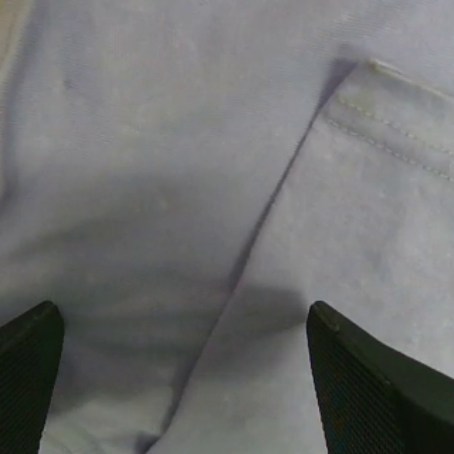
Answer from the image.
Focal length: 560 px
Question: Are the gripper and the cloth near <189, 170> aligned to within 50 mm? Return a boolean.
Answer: true

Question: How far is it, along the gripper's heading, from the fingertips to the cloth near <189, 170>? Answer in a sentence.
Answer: Counting only the direction the gripper points, the cloth near <189, 170> is ahead of the jaw tips by 1.0 in.

